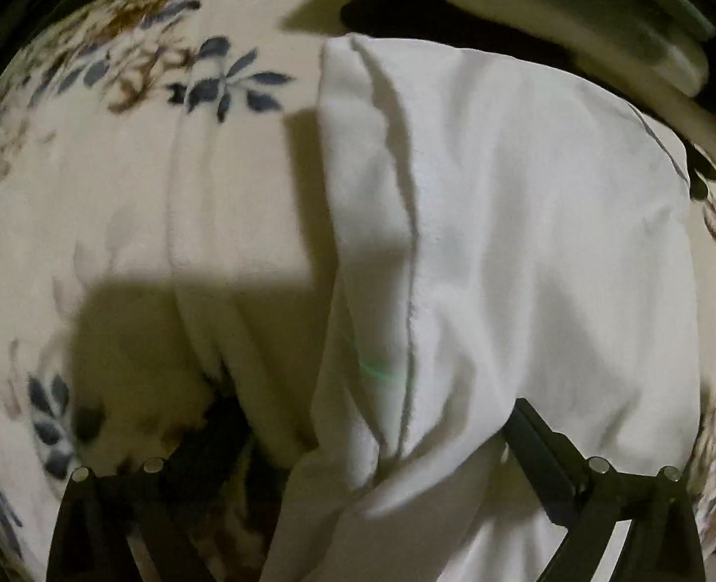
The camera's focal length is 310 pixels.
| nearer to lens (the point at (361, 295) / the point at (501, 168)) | the point at (361, 295) |
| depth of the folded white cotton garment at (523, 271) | 10.1 cm |
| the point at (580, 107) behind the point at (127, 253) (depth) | 3.9 cm |
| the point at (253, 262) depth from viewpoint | 9.7 cm |
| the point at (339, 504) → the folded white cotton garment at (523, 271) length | 10.2 cm |
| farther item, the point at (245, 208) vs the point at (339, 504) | the point at (245, 208) |
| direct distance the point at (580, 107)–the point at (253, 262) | 21.4 cm |
